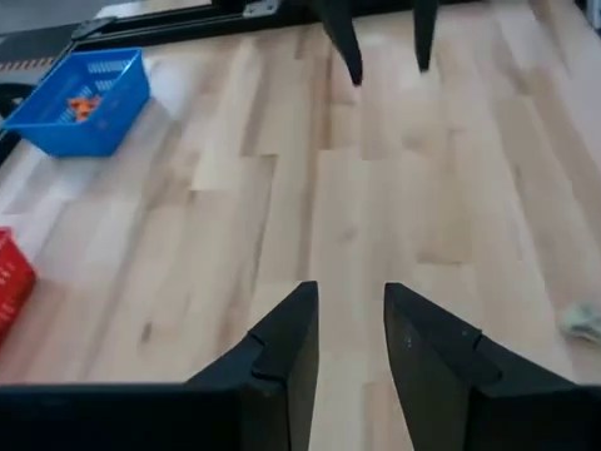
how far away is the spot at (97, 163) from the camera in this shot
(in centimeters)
48.1
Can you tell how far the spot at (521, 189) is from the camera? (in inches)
13.4
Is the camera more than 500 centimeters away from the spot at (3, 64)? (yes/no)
no
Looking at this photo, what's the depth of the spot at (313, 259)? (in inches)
13.3
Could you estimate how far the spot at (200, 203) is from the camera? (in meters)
0.406
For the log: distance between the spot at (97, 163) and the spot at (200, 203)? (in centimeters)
16.6
